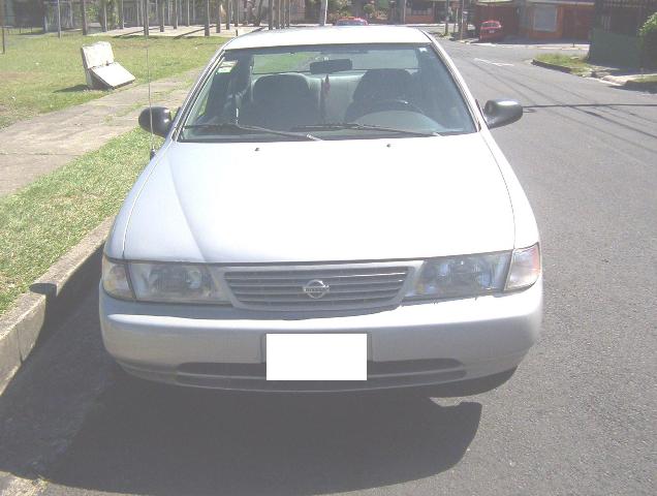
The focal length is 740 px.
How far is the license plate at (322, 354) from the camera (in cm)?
239.0
